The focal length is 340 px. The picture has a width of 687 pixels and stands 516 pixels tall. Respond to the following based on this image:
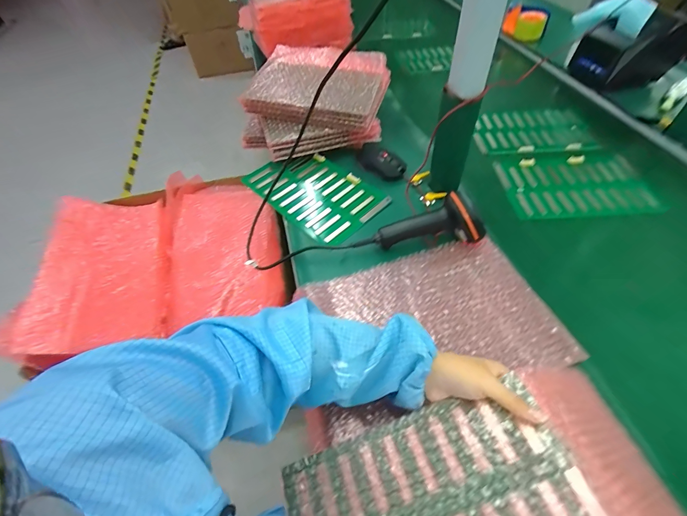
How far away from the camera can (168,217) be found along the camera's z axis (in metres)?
0.919

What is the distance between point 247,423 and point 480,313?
13.82 inches

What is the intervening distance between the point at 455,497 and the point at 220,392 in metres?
0.234

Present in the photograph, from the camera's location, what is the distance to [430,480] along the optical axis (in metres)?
0.321

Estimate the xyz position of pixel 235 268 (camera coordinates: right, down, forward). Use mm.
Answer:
(-258, 24, 806)

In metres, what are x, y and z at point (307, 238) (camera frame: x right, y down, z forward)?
(-0.067, -0.035, 0.628)

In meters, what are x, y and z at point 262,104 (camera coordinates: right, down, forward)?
(-0.170, -0.325, 0.716)

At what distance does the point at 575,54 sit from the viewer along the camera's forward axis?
3.181ft

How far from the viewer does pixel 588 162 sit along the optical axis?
751 mm

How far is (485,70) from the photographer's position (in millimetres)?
504

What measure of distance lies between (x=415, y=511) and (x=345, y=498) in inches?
2.75

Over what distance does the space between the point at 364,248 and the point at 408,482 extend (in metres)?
0.396

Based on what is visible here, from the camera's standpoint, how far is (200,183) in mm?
987

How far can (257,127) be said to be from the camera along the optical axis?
31.65 inches

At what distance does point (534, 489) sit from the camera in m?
0.293

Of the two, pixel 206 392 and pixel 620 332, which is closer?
pixel 206 392

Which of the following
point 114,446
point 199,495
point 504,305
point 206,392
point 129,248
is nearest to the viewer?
point 114,446

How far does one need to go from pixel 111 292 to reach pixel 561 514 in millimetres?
862

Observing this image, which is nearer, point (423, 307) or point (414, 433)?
point (414, 433)

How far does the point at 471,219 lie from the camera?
56.4cm

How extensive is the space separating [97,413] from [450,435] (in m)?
0.296

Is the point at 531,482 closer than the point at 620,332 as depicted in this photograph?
Yes

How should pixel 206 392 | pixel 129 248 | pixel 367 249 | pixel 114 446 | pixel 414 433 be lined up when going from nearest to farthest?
1. pixel 114 446
2. pixel 206 392
3. pixel 414 433
4. pixel 367 249
5. pixel 129 248
